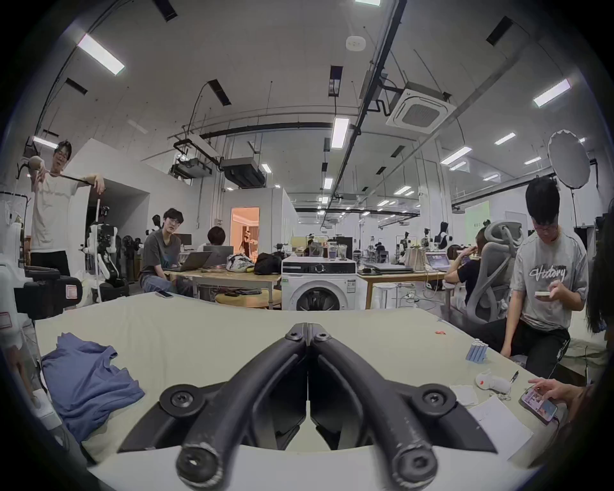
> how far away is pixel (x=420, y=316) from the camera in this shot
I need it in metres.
0.87 metres
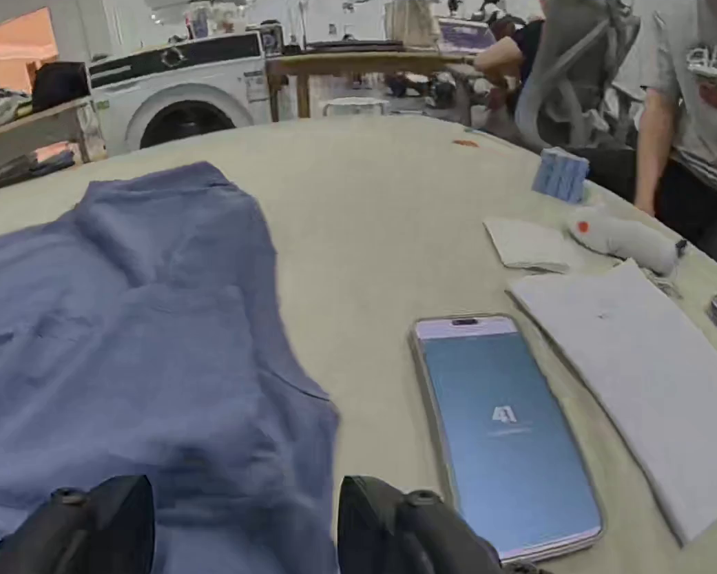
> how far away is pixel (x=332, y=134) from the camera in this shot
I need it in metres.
0.79 metres
